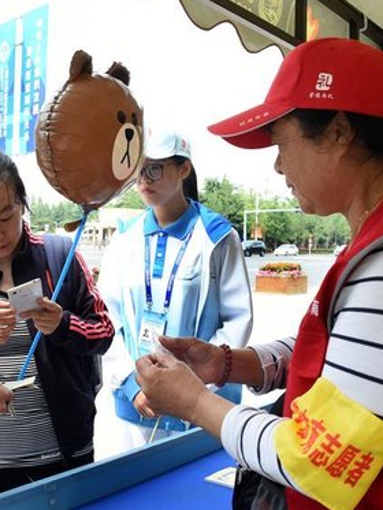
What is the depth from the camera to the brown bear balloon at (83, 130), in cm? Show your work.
Edge pixels: (87, 52), (87, 210)
Physical span parallel to the image plane ≈ 31.5 cm
Span in pixels = 210 − 52 = 158 px
Focal length ≈ 620 px
Distance = focal length × physical span ÷ span in pixels = 620 × 31.5 ÷ 158 = 123.6 cm
